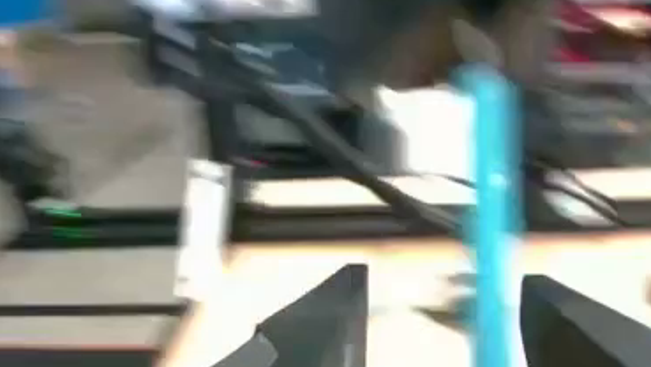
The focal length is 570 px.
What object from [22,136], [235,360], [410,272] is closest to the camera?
[235,360]

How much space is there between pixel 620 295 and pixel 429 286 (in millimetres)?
184

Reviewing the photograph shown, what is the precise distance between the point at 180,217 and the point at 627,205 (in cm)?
54.1

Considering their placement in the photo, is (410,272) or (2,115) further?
(2,115)

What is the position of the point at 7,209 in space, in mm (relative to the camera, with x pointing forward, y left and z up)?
(716, 368, -30)

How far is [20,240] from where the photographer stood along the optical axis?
72.1 cm

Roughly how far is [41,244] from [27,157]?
10.4 cm

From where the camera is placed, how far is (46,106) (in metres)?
4.018

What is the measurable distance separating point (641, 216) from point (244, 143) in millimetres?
465

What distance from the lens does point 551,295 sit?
0.281 ft

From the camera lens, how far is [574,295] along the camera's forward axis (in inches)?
3.32

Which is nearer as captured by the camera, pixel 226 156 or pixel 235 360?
pixel 235 360

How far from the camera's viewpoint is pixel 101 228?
2.369ft

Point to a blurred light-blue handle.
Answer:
(486, 270)

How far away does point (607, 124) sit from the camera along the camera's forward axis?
2.128 metres

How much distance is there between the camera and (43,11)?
3.764 m

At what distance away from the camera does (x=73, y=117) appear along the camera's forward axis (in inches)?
155.00

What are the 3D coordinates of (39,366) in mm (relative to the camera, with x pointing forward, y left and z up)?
(538, 251, -162)
